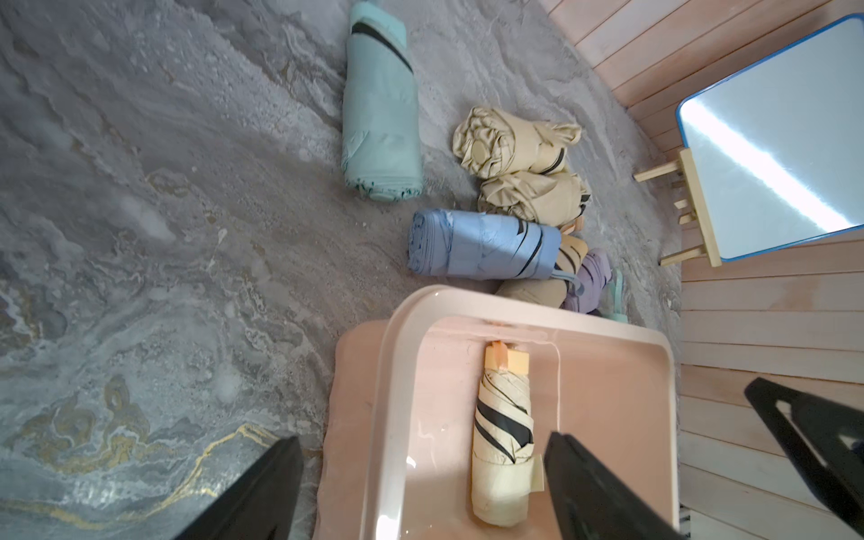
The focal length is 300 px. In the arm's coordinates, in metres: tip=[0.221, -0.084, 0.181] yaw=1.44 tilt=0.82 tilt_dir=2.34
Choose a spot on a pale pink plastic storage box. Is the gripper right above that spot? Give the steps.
Pale pink plastic storage box: pixel (394, 490)
Going straight down, the gripper lands at: (387, 425)
Error right in the image ≈ 0.003 m
Error up in the image ≈ -0.023 m
Image right, in the arm's axes = (cos(yaw), sin(yaw)) = (cos(1.44), sin(1.44)) = (0.130, 0.991)
Image up, in the arm's axes = (-sin(yaw), cos(yaw)) = (-0.991, 0.130)
Move = error right × image right + error up × image up = 0.003 × (0.130, 0.991) + (-0.023) × (-0.991, 0.130) = (0.023, 0.000) m
Goal = tip + move = (0.221, -0.084) + (0.023, 0.000) = (0.244, -0.084) m
Length of the move = √(0.023² + 0.000²) = 0.023 m
Lined up (within 0.02 m)? 0.023 ≥ 0.02, so no
